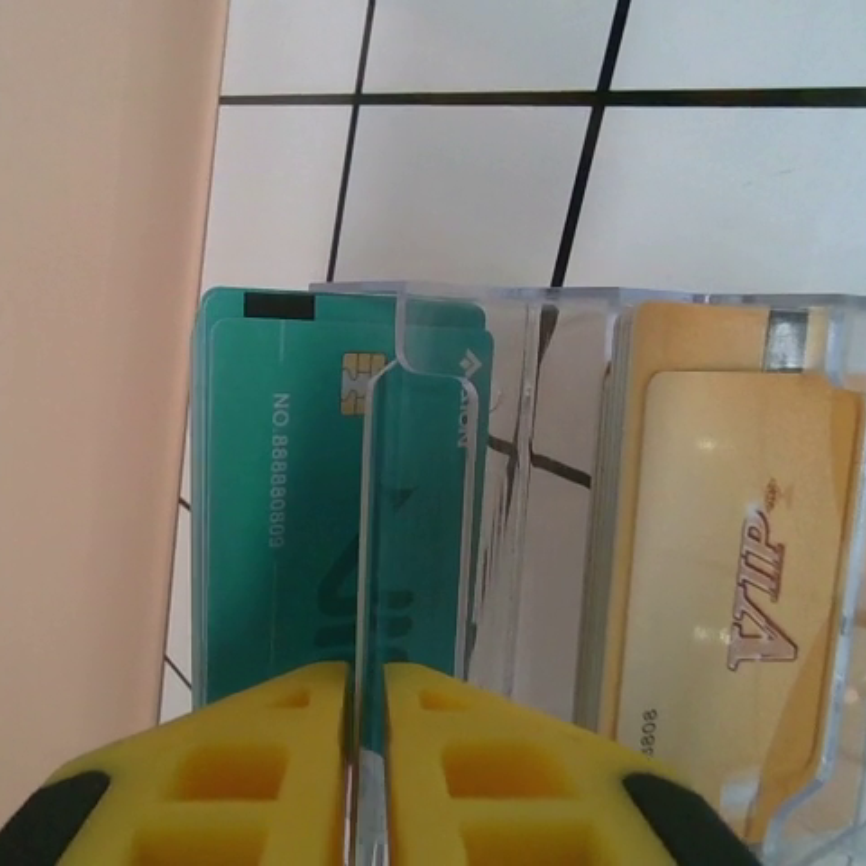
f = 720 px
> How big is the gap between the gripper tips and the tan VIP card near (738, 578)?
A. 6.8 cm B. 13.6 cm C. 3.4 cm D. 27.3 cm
A.
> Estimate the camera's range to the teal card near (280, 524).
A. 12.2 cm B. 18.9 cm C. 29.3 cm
A.
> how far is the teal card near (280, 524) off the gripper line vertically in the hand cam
0.5 cm up
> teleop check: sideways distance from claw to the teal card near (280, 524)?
1.4 cm to the left
